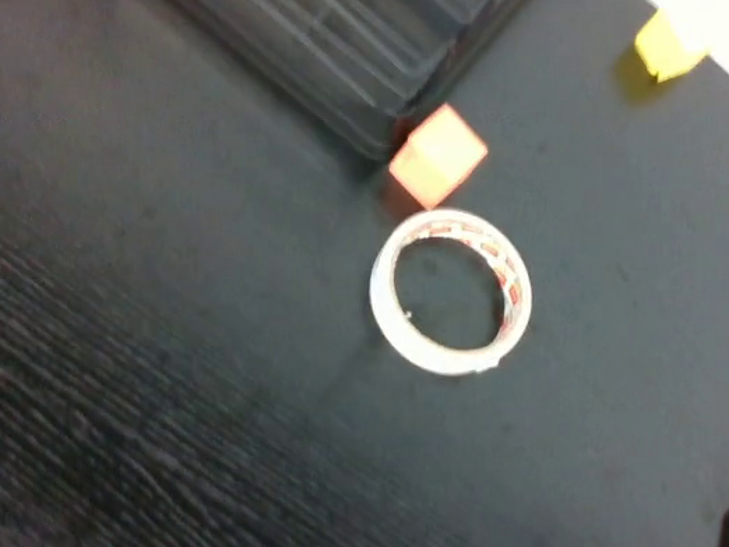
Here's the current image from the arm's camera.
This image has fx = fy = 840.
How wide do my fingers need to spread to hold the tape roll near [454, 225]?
9.4 cm, roughly.
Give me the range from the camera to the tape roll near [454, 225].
50.0 cm, roughly.
